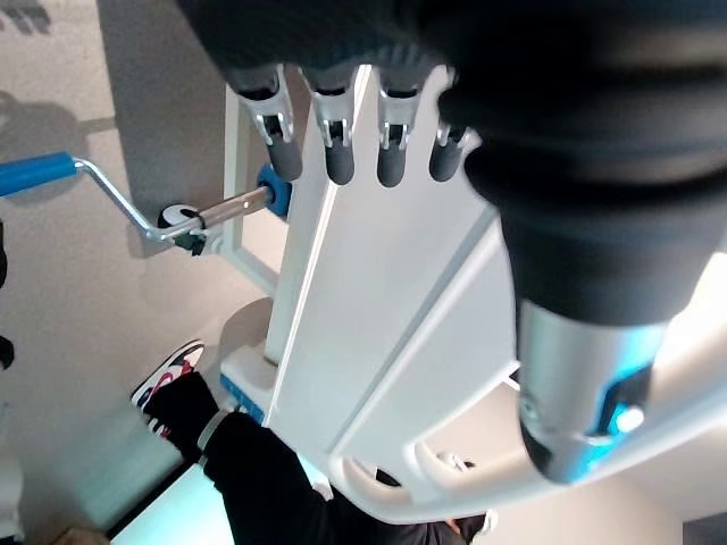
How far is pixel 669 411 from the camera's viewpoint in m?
0.23

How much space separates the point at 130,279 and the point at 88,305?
0.09 m

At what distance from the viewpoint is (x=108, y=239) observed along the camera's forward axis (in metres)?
0.70

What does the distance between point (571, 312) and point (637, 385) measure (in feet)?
0.09

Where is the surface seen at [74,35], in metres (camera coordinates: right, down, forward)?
(-0.422, -0.368, 0.497)

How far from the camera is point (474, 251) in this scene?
0.24m

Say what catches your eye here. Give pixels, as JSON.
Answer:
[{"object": "crank", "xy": [227, 208]}]

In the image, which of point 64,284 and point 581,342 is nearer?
point 581,342

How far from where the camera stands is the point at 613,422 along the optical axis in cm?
8.3

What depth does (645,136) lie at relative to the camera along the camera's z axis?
0.04 metres

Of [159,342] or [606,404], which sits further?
[159,342]

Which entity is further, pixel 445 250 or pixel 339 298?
pixel 339 298

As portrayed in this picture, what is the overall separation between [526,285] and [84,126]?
0.75m

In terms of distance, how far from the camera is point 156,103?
63.6 centimetres

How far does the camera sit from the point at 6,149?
503 millimetres

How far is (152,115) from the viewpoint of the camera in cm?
64.3

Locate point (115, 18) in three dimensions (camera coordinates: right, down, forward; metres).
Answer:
(-0.382, -0.411, 0.524)

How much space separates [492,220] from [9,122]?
2.201ft
